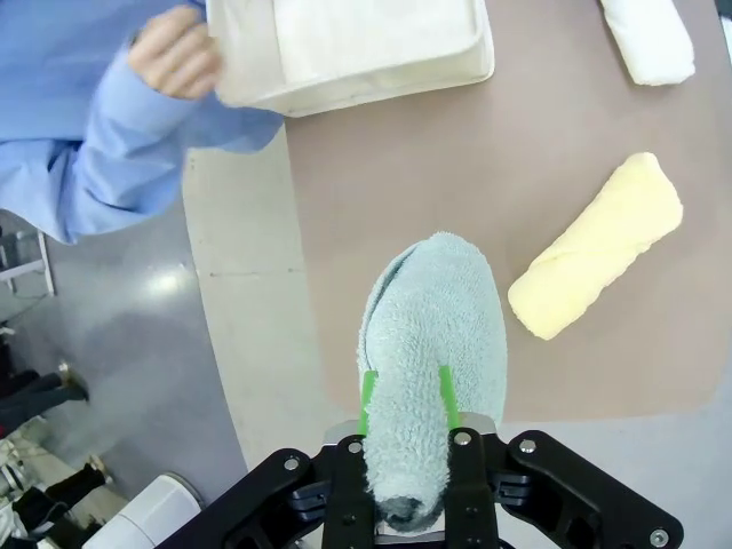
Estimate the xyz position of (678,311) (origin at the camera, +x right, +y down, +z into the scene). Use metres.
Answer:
(0.399, 0.040, 0.418)

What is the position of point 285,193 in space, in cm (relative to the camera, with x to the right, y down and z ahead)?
(-29.4, -32.0, 150.0)

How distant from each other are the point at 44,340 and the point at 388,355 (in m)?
3.574

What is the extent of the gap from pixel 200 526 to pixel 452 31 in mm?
505

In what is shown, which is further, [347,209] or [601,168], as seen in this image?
[347,209]

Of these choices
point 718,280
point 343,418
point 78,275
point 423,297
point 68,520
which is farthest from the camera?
point 68,520

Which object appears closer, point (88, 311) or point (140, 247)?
point (140, 247)

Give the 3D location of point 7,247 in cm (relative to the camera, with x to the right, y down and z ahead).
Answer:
(-283.5, -25.8, 240.3)

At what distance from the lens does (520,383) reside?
51.6 cm

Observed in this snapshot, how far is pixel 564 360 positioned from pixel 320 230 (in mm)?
365

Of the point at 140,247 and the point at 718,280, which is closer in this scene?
the point at 718,280

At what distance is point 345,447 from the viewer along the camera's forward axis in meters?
0.107

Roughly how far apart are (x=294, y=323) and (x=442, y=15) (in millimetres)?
1378

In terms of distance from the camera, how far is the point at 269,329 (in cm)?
170.6

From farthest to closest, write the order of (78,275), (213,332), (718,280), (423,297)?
(78,275)
(213,332)
(718,280)
(423,297)

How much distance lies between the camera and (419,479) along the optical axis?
9.2 centimetres

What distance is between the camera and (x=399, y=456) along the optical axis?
0.099m

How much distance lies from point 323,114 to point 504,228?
26.8cm

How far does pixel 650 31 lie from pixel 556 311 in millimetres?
317

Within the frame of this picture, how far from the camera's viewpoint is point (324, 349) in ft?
1.968

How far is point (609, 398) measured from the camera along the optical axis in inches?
18.87

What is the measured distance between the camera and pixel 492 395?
17.2 centimetres

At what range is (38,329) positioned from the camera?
2582mm
